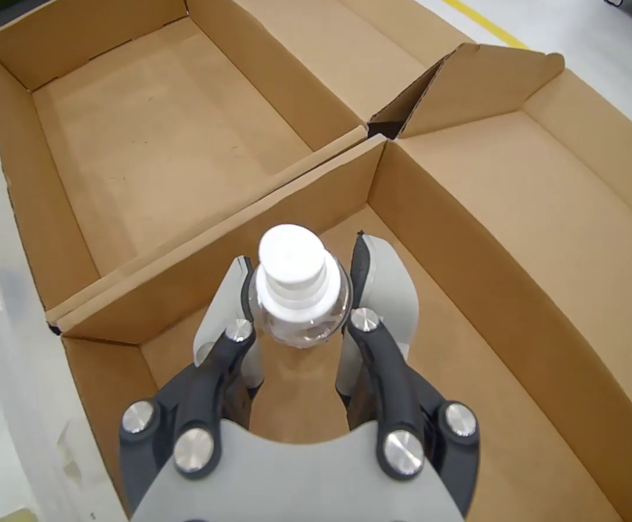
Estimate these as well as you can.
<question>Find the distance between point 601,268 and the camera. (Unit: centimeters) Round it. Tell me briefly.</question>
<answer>The photo places point 601,268 at a depth of 16 cm.</answer>
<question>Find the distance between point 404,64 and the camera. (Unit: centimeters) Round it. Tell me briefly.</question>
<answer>The photo places point 404,64 at a depth of 30 cm.</answer>
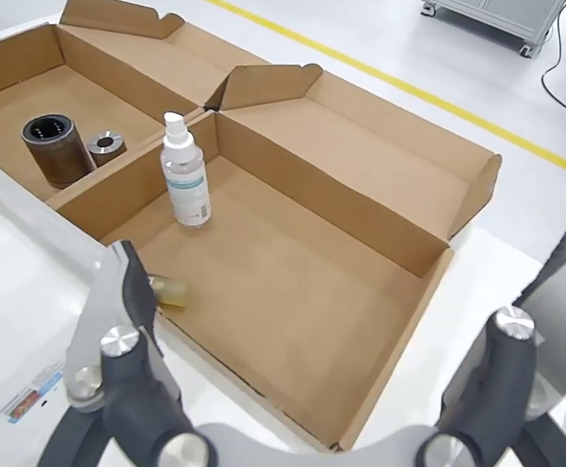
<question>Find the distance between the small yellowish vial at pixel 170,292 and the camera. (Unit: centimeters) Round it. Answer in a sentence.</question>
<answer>The photo places the small yellowish vial at pixel 170,292 at a depth of 37 cm.</answer>
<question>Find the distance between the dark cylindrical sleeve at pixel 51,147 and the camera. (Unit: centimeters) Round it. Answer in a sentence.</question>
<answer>The photo places the dark cylindrical sleeve at pixel 51,147 at a depth of 39 cm.</answer>
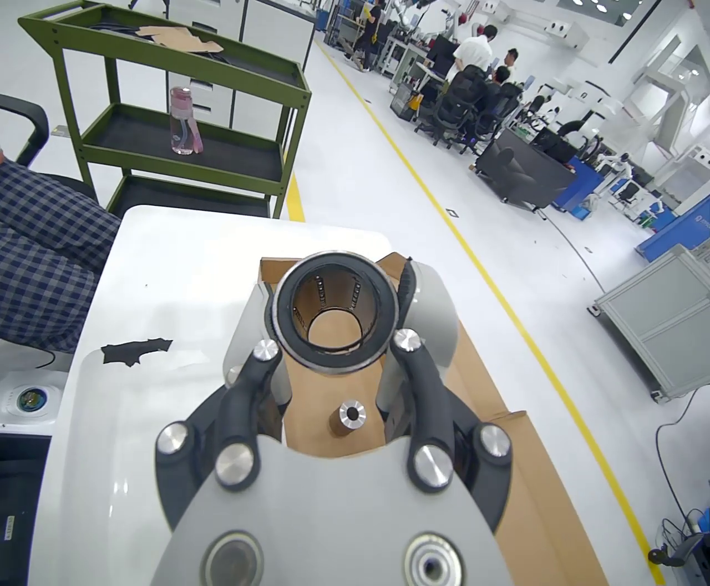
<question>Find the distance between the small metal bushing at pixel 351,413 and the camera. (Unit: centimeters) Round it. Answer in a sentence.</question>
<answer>The photo places the small metal bushing at pixel 351,413 at a depth of 36 cm.</answer>
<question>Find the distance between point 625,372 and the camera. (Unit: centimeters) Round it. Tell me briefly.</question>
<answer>The photo places point 625,372 at a depth of 170 cm.</answer>
